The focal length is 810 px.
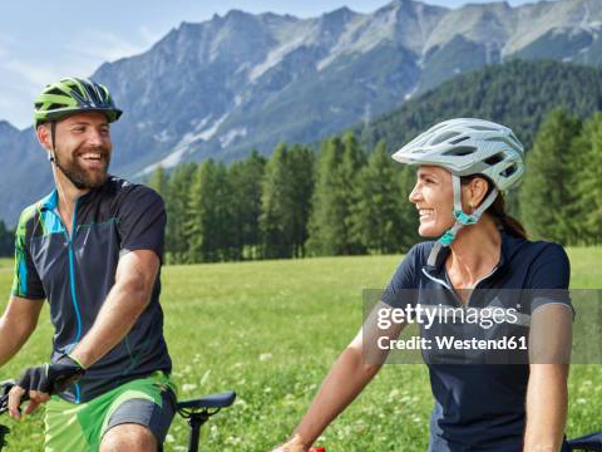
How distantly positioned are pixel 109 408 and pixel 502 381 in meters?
2.00

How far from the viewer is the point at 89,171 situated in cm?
438

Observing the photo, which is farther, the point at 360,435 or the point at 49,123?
the point at 360,435

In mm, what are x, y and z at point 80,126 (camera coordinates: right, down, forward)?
(-1213, -549, 4445)

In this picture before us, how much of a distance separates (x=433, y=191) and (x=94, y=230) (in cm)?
183

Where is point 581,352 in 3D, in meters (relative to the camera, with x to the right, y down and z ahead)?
(5.90, 2.65, 17.06)

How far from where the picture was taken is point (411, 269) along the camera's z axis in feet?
12.5

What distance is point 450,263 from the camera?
3.74 metres

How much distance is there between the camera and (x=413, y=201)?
3.63 metres

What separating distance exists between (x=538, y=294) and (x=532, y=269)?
120 millimetres

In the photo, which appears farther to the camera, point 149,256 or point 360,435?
point 360,435

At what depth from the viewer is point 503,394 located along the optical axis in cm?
341

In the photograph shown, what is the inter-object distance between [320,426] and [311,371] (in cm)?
1051

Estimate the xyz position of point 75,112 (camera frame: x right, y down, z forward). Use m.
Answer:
(-1.22, -0.61, 4.37)

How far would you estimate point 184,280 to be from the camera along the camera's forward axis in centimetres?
4826

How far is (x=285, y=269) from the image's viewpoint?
190 ft

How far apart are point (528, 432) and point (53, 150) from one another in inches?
114

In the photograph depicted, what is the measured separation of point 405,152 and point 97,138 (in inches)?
71.0

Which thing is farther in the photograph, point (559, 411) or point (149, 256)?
point (149, 256)

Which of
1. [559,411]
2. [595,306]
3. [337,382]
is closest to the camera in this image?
[559,411]

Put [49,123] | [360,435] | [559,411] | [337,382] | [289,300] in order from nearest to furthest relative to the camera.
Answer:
[559,411]
[337,382]
[49,123]
[360,435]
[289,300]

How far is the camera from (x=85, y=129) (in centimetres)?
446

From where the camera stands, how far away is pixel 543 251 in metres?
3.49
